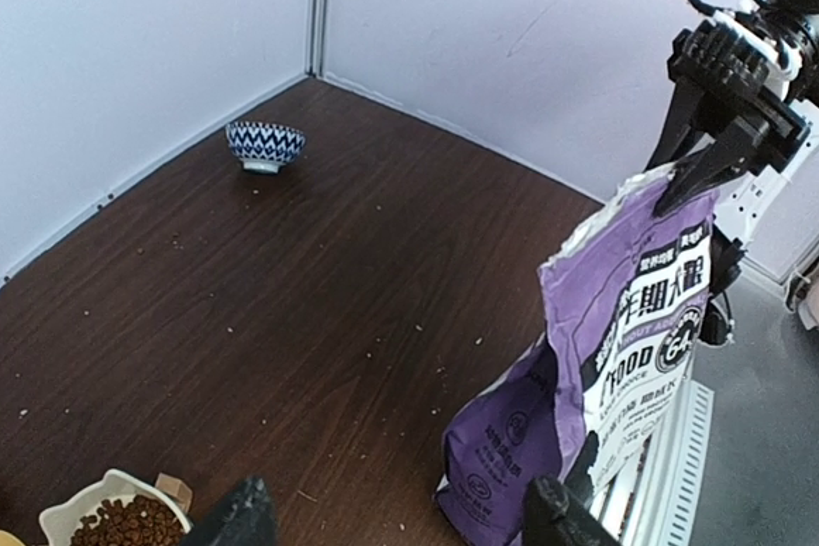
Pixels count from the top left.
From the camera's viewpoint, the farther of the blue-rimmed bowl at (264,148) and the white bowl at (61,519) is the blue-rimmed bowl.
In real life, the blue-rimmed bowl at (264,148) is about 9.9 cm long.
